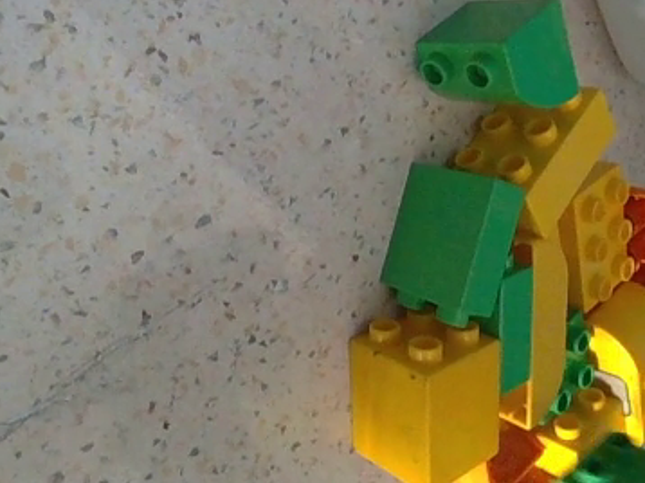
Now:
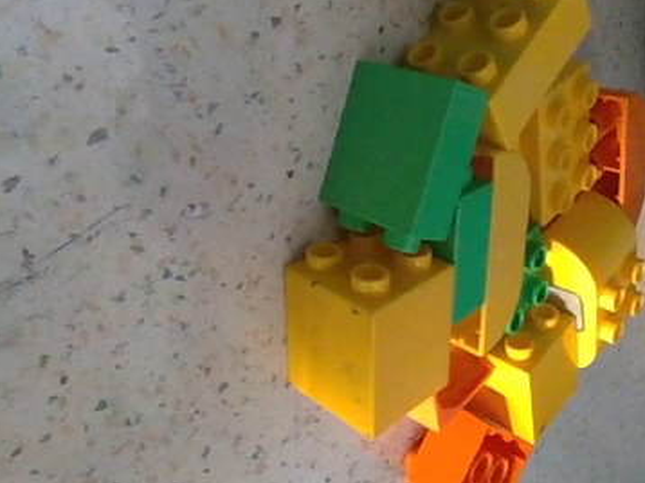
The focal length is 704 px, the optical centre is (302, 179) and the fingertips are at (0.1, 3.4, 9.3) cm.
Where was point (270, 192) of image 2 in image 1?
[338, 273]
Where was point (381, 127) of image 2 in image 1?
[432, 218]
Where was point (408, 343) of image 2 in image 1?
[460, 408]
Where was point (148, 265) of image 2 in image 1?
[237, 331]
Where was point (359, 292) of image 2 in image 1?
[416, 360]
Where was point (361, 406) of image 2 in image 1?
[418, 466]
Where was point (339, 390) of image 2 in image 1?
[398, 451]
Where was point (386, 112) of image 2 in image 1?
[437, 206]
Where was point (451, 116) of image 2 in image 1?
[492, 208]
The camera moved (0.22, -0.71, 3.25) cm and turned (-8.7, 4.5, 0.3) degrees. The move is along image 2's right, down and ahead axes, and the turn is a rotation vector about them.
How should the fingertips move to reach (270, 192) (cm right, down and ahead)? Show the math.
Match in image 1: (338, 273)
Lens distortion: small
With the camera's turn undone = (338, 273) rotated by (8.7, -4.5, -0.3) degrees = (283, 165)
Shift in y = 165 − 192 = -27 px
Pixels from centre = 165 − 179 = -14 px
Depth = (focal length × move down − pixels from centre × move ahead) / shift = (704 × (-0.71) − (-14) × 3.25) / (-27) = (-499.84 − (-45.5)) / (-27) = -454.34 / (-27) = 16.8 cm
Right of the camera = (x − centre x) × depth / focal length = (270 − 302) × 16.8 / 704 = -0.8 cm
Down from the camera = (y − centre y) × depth / focal length = (192 − 179) × 16.8 / 704 = 0.3 cm
Offset = (right, down, depth) − fingertips = (-0.8, 0.3, 16.8) − (0.1, 3.4, 9.3) = (-0.9, -3.1, 7.5) cm
Would the fingertips close on that exact spot? no
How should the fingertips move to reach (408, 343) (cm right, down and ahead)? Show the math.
Match in image 1: (460, 408)
Lens distortion: small
With the camera's turn undone = (460, 408) rotated by (8.7, -4.5, -0.3) degrees = (399, 292)
Shift in y = 292 − 343 = -51 px
Pixels from centre = 292 − 179 = 113 px
Depth = (focal length × move down − pixels from centre × move ahead) / shift = (704 × (-0.71) − 113 × 3.25) / (-51) = (-499.84 − 367.25) / (-51) = -867.09 / (-51) = 17.0 cm
Right of the camera = (x − centre x) × depth / focal length = (408 − 302) × 17.0 / 704 = 2.6 cm
Down from the camera = (y − centre y) × depth / focal length = (343 − 179) × 17.0 / 704 = 4.0 cm
Offset = (right, down, depth) − fingertips = (2.6, 4.0, 17.0) − (0.1, 3.4, 9.3) = (2.5, 0.6, 7.7) cm
Would the fingertips close on that exact spot? no
